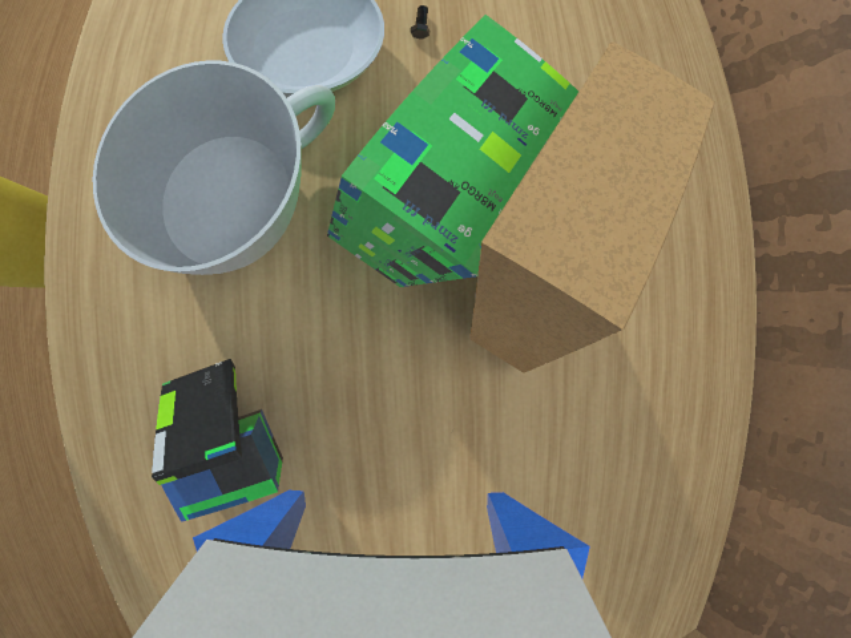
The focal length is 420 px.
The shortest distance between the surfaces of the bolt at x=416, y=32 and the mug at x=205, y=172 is 10.5cm.
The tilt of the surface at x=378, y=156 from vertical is 90°.
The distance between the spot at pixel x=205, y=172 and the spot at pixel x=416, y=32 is 17.3cm.
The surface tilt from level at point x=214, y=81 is 89°.
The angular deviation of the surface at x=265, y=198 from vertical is 90°.
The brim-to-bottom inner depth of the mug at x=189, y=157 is 7.8cm.
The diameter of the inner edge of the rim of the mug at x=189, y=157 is 9.3cm.
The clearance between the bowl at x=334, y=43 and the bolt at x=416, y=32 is 3.0cm.
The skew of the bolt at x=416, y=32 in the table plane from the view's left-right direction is 85°.
